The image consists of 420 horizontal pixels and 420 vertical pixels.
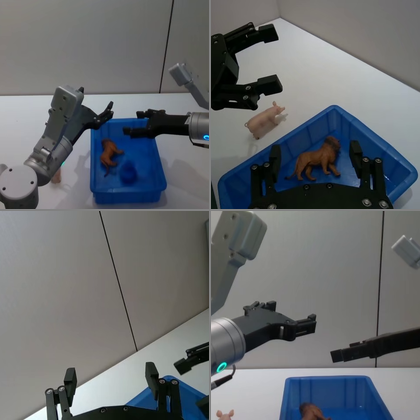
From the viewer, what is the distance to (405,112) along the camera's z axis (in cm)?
39.3

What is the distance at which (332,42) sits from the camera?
63.8 cm

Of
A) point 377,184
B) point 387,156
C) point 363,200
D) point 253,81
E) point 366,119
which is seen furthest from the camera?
point 253,81

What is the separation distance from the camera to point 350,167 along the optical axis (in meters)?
0.317

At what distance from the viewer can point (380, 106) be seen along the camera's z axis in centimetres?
41.2

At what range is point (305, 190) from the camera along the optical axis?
113mm

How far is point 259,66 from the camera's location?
1.952 feet

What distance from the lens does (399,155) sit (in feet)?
0.829

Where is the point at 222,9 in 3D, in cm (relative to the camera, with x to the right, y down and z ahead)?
(-41.1, -42.3, 74.1)

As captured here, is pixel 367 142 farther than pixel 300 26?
No

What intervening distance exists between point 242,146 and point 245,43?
25.6cm

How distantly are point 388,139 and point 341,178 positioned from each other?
0.130 metres

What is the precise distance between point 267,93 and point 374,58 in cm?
43.7

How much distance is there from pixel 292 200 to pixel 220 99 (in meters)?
0.108

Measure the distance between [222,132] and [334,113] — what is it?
0.282 metres

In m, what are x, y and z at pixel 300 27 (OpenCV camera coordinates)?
(-0.068, -0.347, 0.770)

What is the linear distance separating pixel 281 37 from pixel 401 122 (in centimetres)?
57.2

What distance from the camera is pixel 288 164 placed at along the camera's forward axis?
0.329 m

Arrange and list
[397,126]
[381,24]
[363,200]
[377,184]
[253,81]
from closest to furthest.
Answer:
[363,200], [377,184], [397,126], [381,24], [253,81]

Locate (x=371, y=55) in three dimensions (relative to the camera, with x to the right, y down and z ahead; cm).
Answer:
(16.9, -14.7, 52.2)

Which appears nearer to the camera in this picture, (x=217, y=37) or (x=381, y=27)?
(x=217, y=37)

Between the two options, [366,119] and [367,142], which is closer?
[367,142]

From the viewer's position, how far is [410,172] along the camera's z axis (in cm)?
23.6
